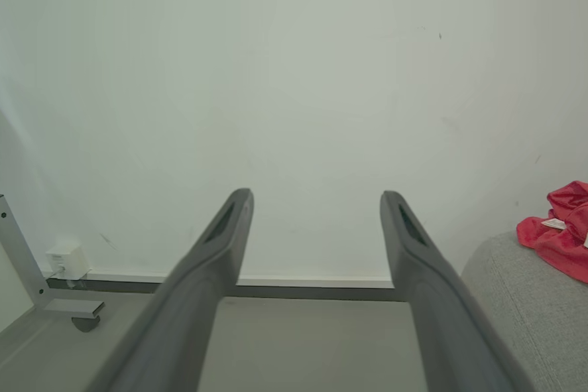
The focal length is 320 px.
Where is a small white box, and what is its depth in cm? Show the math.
Location: (69, 264)
Edges: (60, 244), (75, 279)
Apparent size = sqrt((75 - 60)**2 + (279 - 244)**2) = 38 px
Physical size ~ 10.9 cm
Depth = focal length * physical size / apparent size = 320 * 10.9 / 38 = 91.8 cm
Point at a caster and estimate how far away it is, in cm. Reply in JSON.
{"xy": [84, 324], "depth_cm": 80.6}
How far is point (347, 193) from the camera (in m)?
0.71
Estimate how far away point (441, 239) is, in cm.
71.1
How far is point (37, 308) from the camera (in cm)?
79.9
